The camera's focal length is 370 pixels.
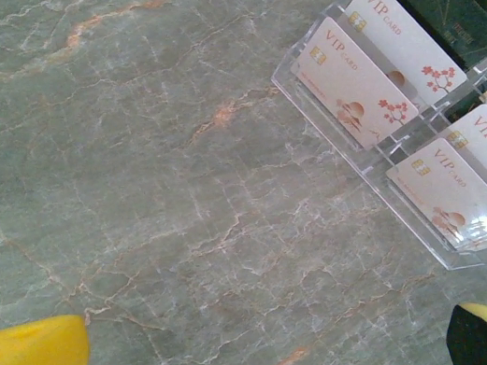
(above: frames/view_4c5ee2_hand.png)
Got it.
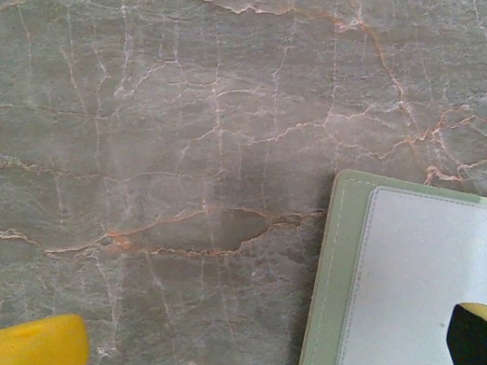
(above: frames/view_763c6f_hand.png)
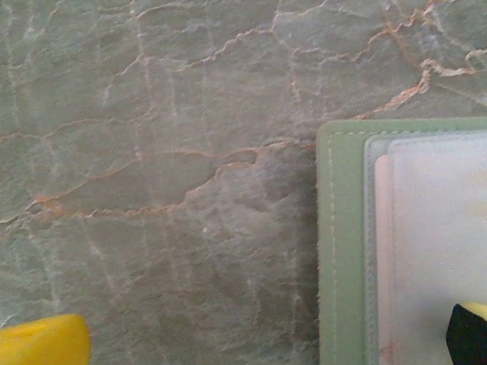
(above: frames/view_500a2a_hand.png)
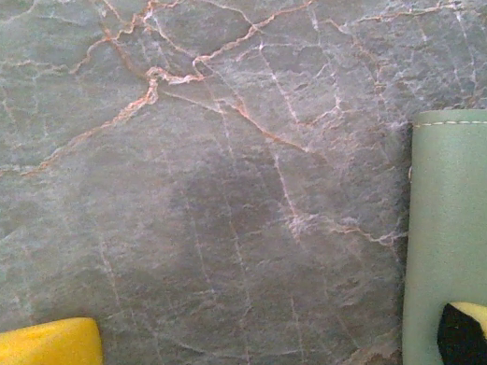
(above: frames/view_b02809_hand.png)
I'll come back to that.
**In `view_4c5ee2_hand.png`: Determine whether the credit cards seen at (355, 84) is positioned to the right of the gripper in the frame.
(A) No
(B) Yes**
(B)

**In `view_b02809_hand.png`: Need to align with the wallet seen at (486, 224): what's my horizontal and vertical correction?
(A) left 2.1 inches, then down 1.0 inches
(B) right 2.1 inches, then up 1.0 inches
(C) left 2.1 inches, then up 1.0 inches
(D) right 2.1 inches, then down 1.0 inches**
(B)

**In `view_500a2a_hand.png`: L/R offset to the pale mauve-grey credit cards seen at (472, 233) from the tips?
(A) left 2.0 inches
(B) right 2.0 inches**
(B)

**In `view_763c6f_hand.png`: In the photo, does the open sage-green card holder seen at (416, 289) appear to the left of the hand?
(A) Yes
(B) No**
(B)

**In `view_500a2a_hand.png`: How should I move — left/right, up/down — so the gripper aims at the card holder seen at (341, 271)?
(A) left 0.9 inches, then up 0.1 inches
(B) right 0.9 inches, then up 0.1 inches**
(B)

